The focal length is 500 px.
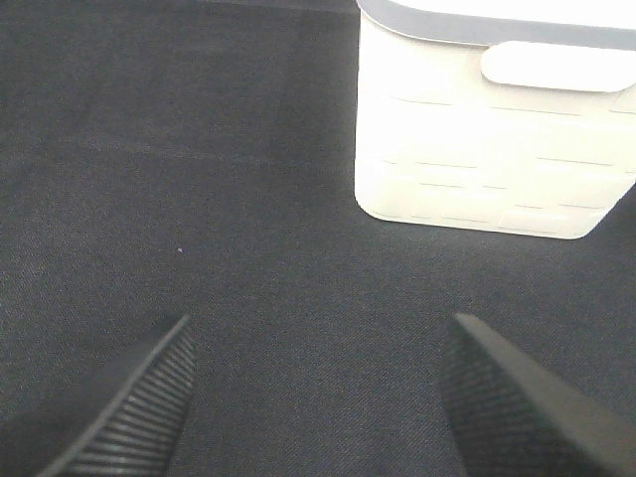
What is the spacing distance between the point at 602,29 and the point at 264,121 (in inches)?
12.98

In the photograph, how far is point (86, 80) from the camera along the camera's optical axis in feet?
1.847

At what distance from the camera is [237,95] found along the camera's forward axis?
55.5 centimetres

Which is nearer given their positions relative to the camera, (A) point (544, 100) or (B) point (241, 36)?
(A) point (544, 100)

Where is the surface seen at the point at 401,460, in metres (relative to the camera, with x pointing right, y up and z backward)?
(0.054, -0.155, -0.326)

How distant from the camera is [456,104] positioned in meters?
0.327

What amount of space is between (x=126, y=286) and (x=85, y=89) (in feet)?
0.882

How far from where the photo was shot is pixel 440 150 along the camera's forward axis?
0.363m

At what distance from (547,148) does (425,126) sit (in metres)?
0.087

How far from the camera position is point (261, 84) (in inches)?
22.38

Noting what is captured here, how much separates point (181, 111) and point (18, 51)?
0.765ft

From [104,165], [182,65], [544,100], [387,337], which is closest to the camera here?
[544,100]

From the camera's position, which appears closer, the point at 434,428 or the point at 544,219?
the point at 434,428

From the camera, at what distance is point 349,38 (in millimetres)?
631

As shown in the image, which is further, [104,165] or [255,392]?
[104,165]

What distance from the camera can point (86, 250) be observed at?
422mm

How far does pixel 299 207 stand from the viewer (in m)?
0.458

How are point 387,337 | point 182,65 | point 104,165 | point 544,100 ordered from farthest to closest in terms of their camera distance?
1. point 182,65
2. point 104,165
3. point 387,337
4. point 544,100

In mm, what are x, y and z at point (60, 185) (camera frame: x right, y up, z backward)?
(-240, 33, -467)

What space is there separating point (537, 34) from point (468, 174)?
0.398ft

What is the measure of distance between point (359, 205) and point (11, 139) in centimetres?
35.4

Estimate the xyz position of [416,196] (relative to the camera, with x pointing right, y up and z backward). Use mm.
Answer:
(81, 21, -409)

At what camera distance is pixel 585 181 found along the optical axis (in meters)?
0.373
